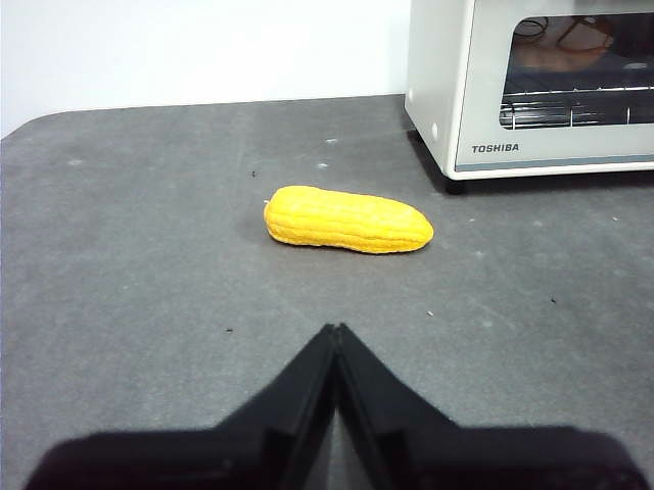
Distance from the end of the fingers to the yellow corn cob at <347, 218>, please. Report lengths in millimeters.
235
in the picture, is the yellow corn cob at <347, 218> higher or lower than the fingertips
higher
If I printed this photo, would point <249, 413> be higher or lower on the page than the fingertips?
lower
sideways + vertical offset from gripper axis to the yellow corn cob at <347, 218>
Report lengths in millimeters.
9 right; 33 down
